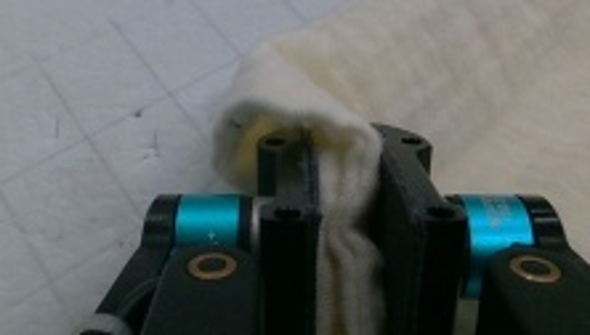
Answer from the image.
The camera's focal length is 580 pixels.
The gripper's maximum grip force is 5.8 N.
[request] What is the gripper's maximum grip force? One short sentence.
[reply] The gripper's maximum grip force is 5.8 N.
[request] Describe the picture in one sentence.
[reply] A black gripper with shiny blue parts pinches a folded cream cloth above a pale surface marked with lines.
[request] Of the two, the spot at (75,62) and the cloth seen at (580,30), which one is farther back?
[reply] The cloth seen at (580,30).
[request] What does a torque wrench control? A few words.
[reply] How tightly a bolt is turned
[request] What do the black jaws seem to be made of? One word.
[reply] Plastic
[request] What depth does the camera see the spot at (11,243) at?
[reply] 10.8 cm.
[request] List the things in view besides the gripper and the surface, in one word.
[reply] Cloth
[request] closest to cam between the spot at (110,9) and the spot at (224,219)?
[reply] The spot at (224,219).
